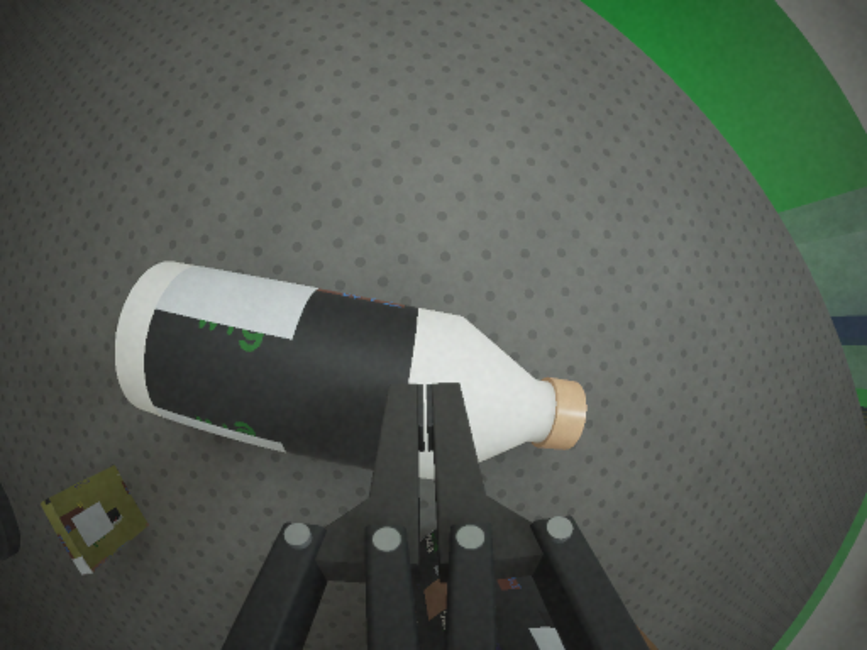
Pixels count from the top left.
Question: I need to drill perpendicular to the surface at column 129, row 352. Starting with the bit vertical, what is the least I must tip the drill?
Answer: 7 deg

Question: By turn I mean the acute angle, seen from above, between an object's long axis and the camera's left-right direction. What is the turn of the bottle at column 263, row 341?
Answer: 11 deg

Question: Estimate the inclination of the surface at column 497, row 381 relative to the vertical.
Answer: 51 deg

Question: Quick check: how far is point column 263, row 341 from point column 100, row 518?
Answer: 0.154 m

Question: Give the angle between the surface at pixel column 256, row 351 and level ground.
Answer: 13 deg

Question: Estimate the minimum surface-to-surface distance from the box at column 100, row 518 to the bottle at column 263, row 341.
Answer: 0.075 m

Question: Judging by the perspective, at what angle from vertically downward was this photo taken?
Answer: 6 deg

